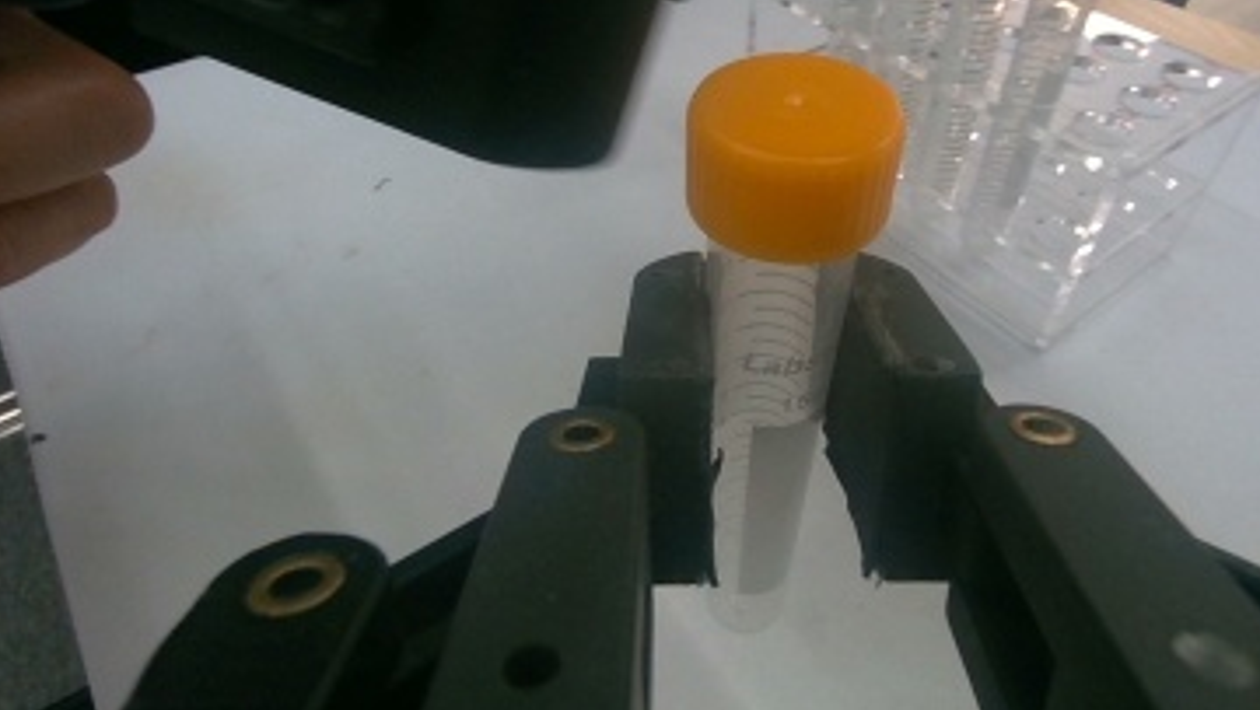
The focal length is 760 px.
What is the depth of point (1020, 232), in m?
0.239
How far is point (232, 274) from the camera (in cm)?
26.7
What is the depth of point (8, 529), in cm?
94.1
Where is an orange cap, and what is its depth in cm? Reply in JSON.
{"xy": [792, 113], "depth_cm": 6.4}
